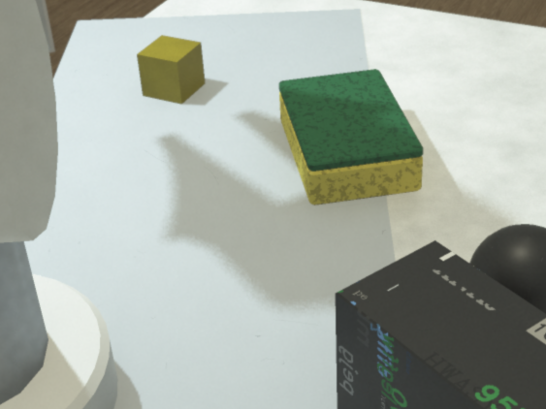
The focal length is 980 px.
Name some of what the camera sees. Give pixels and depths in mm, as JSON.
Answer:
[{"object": "ball", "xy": [534, 267], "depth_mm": 472}, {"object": "block", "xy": [171, 69], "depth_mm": 713}, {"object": "sponge", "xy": [349, 137], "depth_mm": 616}]

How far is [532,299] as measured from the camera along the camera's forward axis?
1.548 feet

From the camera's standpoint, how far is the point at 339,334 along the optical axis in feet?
1.442

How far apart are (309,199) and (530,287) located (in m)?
0.177

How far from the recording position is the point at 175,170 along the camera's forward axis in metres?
0.654

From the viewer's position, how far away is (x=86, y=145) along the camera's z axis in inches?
26.99

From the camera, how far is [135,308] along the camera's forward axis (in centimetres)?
54.0

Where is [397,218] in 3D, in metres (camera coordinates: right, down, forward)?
(0.076, 0.009, 0.598)

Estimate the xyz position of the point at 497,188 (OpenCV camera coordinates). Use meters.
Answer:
(0.142, -0.010, 0.619)

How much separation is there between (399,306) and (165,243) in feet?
0.683

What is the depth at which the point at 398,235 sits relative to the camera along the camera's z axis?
584mm

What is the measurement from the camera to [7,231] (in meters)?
0.367

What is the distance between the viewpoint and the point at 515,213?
1.956 ft
